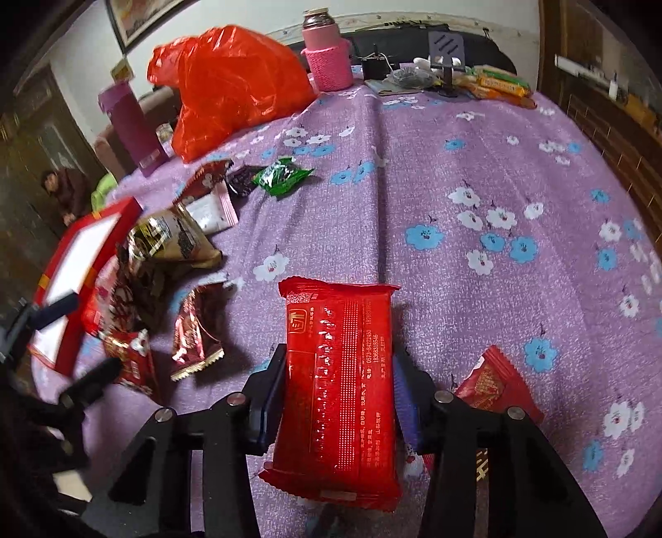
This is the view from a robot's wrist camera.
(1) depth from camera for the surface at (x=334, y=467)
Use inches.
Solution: 3 inches
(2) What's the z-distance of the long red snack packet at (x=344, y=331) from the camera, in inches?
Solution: 4 inches
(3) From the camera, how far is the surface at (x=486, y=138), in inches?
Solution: 8 inches
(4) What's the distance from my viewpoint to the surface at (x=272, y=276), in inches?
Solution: 7 inches
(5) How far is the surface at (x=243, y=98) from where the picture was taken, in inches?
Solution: 11 inches
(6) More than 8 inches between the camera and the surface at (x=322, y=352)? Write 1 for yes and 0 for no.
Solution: 0
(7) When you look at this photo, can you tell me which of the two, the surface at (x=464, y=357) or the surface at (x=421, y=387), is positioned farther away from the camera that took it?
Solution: The surface at (x=464, y=357)
